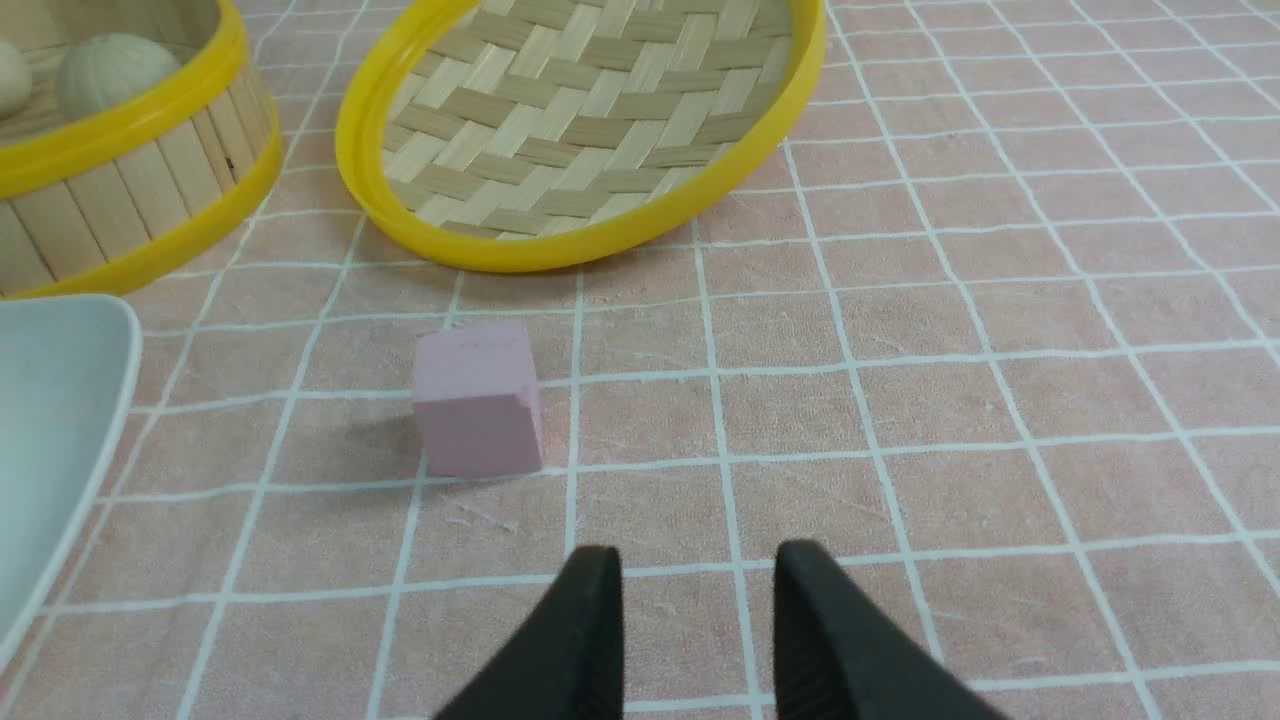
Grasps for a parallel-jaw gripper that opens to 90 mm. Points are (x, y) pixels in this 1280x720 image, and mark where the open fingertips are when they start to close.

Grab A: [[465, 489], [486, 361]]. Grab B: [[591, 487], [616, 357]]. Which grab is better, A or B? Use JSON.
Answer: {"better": "A", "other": "misses"}

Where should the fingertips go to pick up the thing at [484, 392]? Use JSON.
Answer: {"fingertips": [[396, 431], [573, 411]]}

